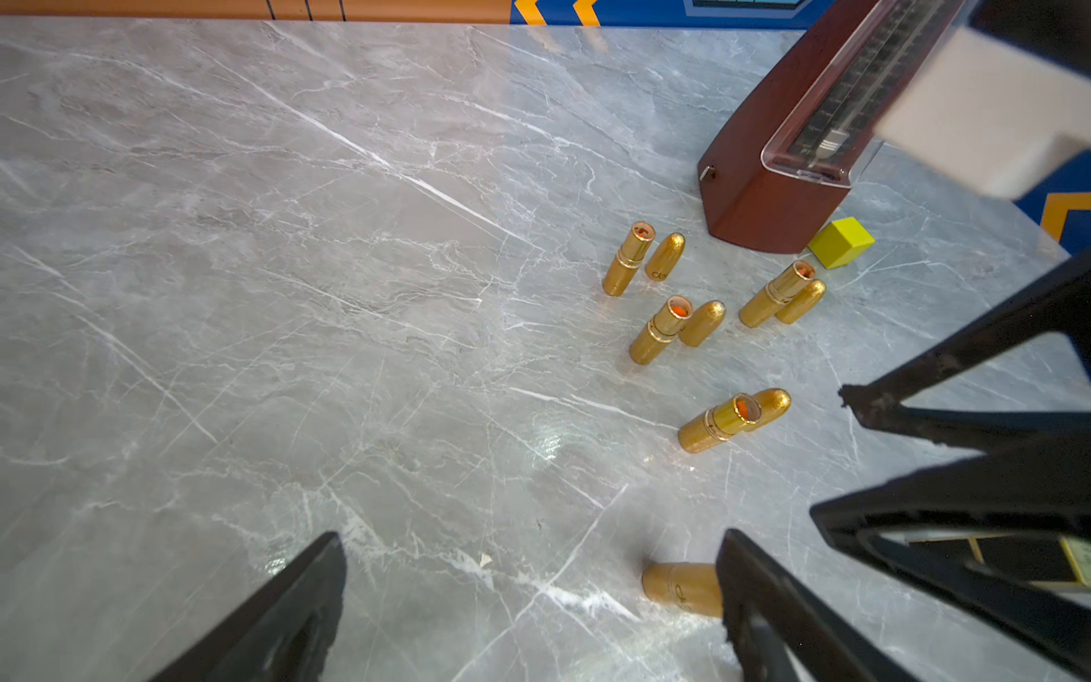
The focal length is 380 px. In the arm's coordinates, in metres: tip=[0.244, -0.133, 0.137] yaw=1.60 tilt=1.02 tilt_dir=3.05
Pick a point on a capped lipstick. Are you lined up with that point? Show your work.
Capped lipstick: at (679, 582)
Going straight down, the gripper lands at: (490, 566)
Offset right in the picture: about 0.084 m
Offset up in the picture: about -0.006 m
Picture right, in the arm's axes = (cos(yaw), sin(yaw)) = (cos(1.60), sin(1.60)) = (-0.029, 1.000)
Picture up, in the arm's axes = (-sin(yaw), cos(yaw)) = (-1.000, -0.029)
Move = offset right * picture right + offset up * picture up = 0.084 * (-0.029, 1.000) + (-0.006) * (-1.000, -0.029) = (0.004, 0.084) m
Target = tip + move = (0.244, -0.133) + (0.004, 0.084) = (0.248, -0.049) m
Length of the move = sqrt(0.004^2 + 0.084^2) = 0.084 m
Lined up (within 0.02 m)? 0.084 >= 0.02, so no
